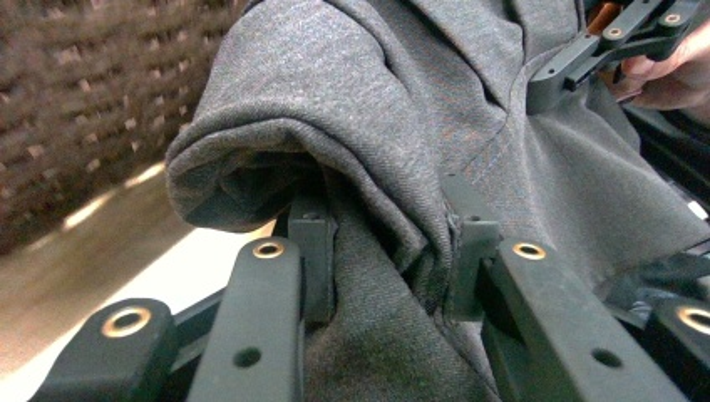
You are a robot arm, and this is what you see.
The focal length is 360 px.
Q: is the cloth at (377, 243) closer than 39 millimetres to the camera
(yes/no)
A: No
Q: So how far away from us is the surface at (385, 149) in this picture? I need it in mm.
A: 76 millimetres
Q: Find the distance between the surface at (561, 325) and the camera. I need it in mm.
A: 53 millimetres
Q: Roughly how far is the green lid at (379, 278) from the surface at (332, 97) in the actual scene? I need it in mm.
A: Not visible
